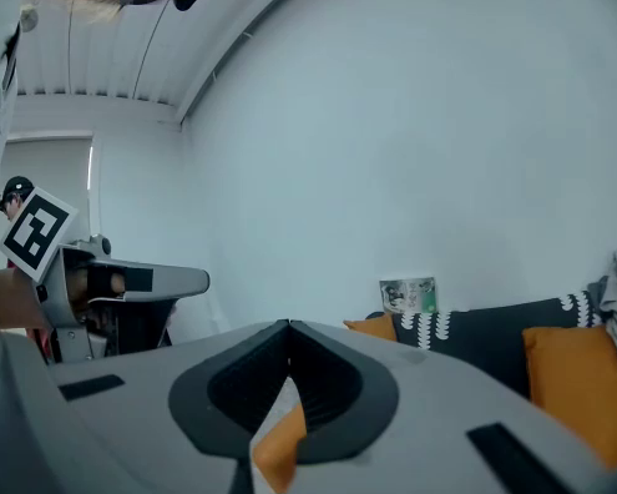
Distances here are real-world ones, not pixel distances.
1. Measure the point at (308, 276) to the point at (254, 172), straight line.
76.2 cm
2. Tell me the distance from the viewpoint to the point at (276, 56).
89.8 cm
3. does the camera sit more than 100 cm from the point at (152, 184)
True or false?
true
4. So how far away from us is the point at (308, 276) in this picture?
102.6 cm
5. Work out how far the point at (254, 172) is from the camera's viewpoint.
117.1 cm
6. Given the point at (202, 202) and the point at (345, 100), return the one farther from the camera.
the point at (202, 202)
